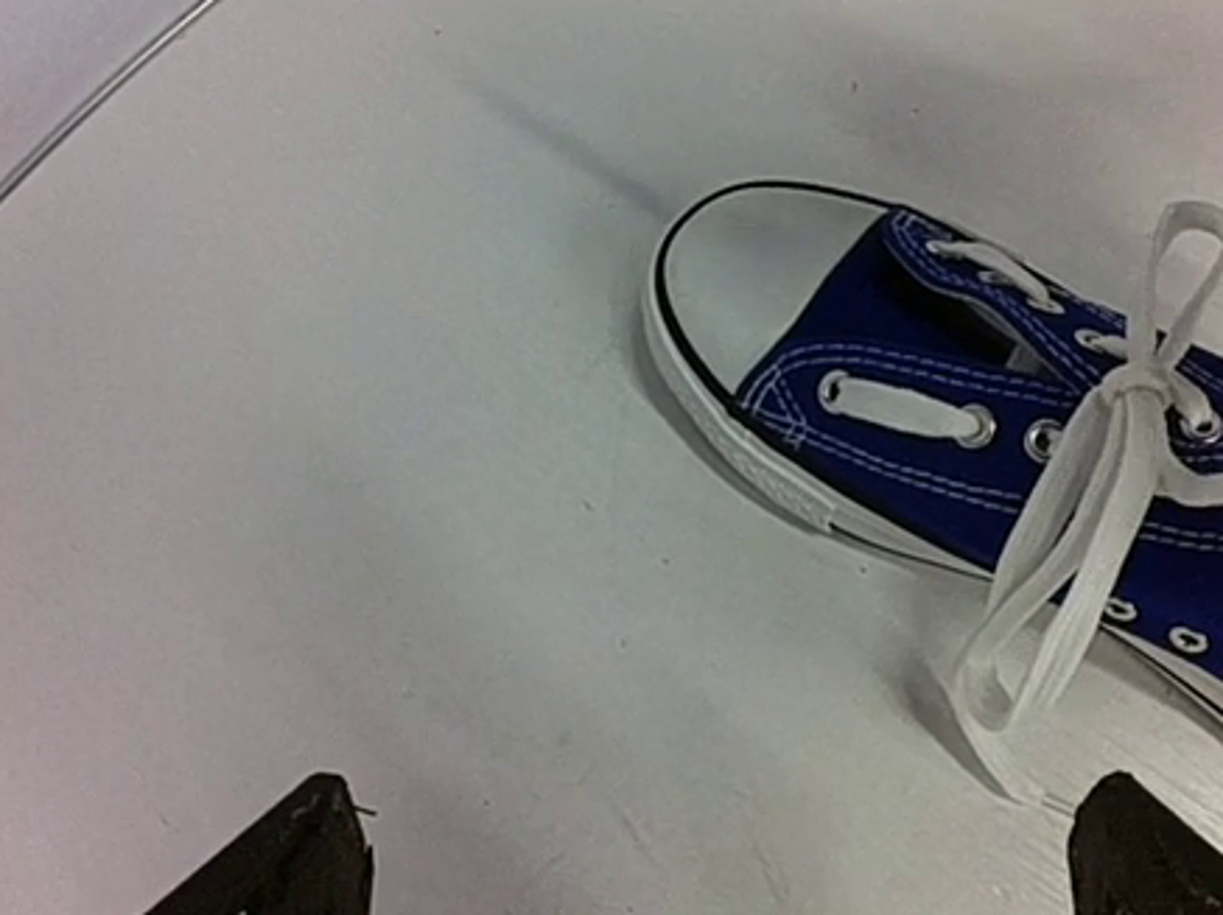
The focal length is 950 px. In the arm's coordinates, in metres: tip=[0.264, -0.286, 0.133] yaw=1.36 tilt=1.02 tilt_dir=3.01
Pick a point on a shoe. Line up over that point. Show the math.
Shoe: pixel (905, 387)
Where the gripper would land: (806, 857)
Error right in the image ≈ 0.028 m
Error up in the image ≈ 0.097 m
Image right, in the arm's axes = (cos(yaw), sin(yaw)) = (cos(1.36), sin(1.36)) = (0.209, 0.978)
Image up, in the arm's axes = (-sin(yaw), cos(yaw)) = (-0.978, 0.209)
Move = error right × image right + error up × image up = 0.028 × (0.209, 0.978) + 0.097 × (-0.978, 0.209) = (-0.089, 0.048) m
New position = tip + move = (0.264, -0.286) + (-0.089, 0.048) = (0.175, -0.238) m
Length of the move = √((-0.089)² + 0.048²) = 0.101 m
Lined up already (within 0.02 m)? 0.101 ≥ 0.02, so no
